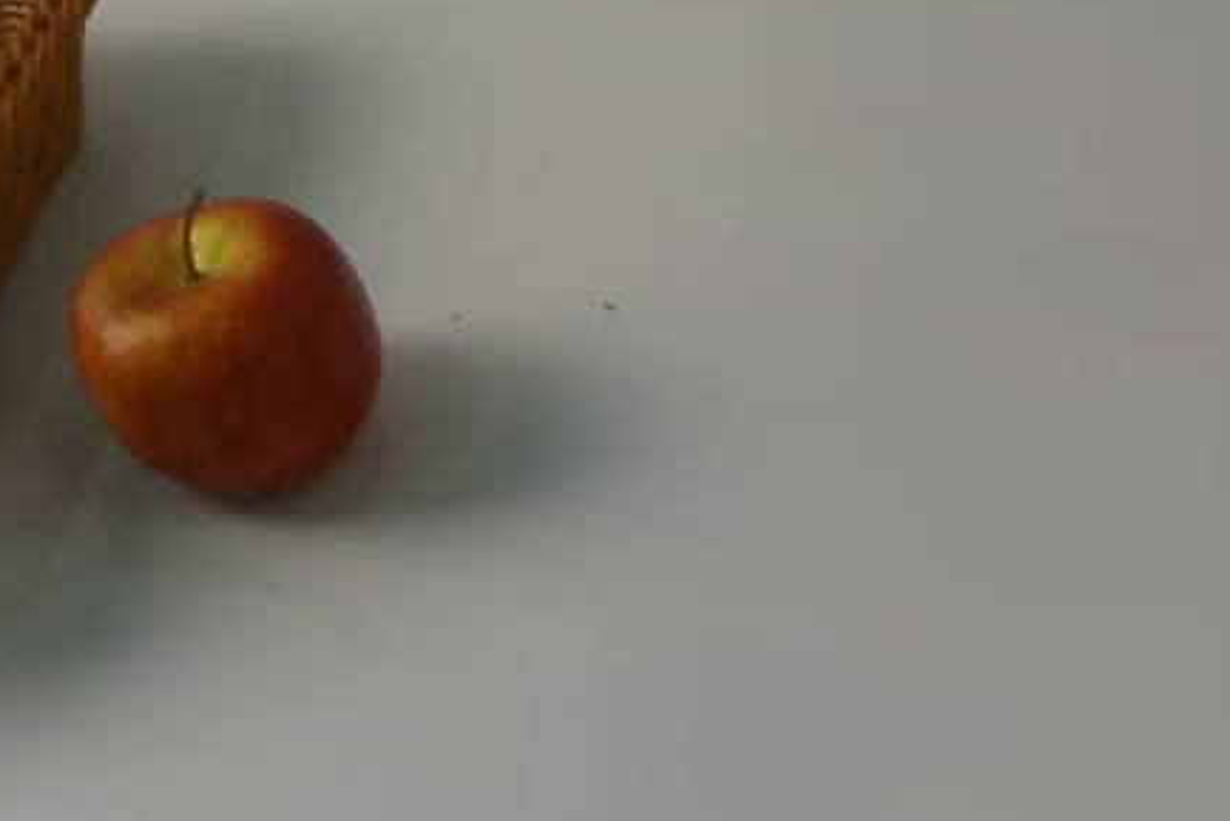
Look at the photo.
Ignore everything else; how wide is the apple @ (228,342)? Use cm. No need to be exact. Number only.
8

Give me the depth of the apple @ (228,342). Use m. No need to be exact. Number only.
0.47

